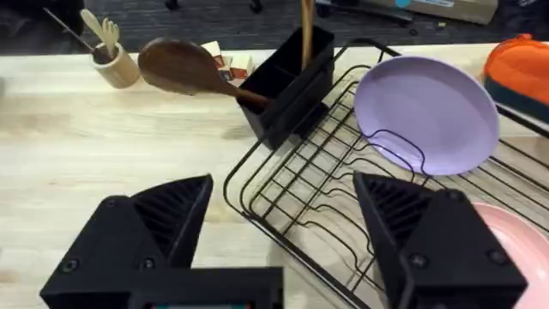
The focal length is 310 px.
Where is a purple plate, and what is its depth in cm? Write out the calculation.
Location: (420, 99)
Edge pixels: (356, 115), (497, 115)
Size in the image = 497 − 356 = 141 px
Physical size ≈ 17.1 cm
Distance from the camera = focal length × physical size ÷ size in the image = 310 × 17.1 ÷ 141 = 37.6 cm
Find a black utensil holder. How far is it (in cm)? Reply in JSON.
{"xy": [296, 87], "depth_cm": 40.0}
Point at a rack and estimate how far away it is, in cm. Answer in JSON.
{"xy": [288, 190], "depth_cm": 46.6}
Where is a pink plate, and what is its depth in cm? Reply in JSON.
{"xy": [525, 243], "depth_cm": 37.1}
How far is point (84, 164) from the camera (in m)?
0.51
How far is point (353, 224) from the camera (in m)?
0.44
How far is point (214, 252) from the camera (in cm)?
43.9
